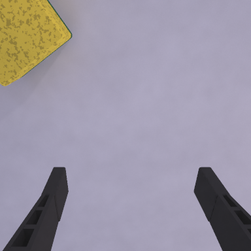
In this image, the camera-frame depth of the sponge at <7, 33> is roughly 133 mm.
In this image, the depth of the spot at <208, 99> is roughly 208 mm.
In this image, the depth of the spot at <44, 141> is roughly 211 mm.
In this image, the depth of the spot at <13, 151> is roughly 213 mm.
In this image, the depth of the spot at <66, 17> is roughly 163 mm.
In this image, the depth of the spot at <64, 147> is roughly 217 mm.
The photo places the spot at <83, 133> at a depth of 211 mm.
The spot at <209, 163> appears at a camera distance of 245 mm.
